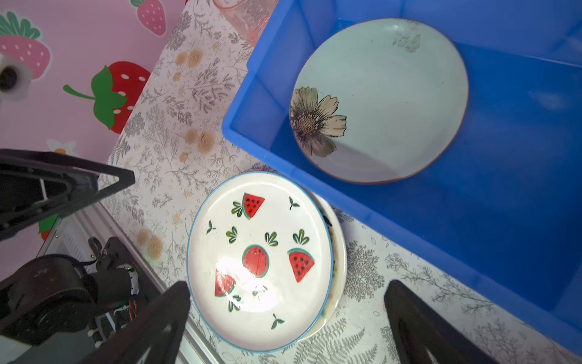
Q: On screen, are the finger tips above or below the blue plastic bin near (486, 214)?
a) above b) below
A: b) below
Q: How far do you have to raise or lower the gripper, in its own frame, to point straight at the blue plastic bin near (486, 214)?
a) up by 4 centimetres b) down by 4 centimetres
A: b) down by 4 centimetres
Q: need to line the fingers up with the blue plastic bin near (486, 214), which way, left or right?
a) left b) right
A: b) right
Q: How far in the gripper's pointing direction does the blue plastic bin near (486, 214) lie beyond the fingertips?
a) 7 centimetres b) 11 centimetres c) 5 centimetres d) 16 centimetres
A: b) 11 centimetres
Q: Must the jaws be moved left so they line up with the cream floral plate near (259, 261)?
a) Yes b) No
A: a) Yes
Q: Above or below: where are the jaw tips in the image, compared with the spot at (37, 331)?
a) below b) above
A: b) above
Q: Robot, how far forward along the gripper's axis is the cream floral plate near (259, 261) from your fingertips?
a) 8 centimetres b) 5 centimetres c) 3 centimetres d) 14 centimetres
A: d) 14 centimetres
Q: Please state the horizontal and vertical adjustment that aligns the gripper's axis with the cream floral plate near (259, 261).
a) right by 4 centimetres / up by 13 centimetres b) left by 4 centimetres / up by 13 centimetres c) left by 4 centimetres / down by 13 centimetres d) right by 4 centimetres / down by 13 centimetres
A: c) left by 4 centimetres / down by 13 centimetres
